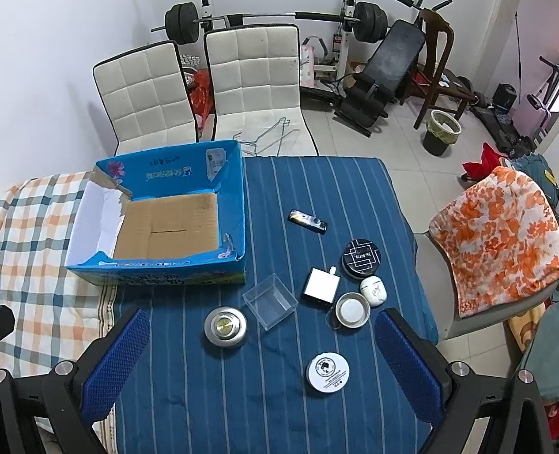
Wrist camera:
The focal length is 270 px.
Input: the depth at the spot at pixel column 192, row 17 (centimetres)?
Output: 130.1
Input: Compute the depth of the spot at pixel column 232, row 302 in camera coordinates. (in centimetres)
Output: 45.2
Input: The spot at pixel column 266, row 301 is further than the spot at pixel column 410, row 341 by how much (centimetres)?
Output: 37.4
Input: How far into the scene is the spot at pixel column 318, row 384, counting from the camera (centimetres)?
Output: 35.9
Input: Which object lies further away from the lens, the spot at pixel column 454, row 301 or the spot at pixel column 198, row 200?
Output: spot at pixel column 454, row 301
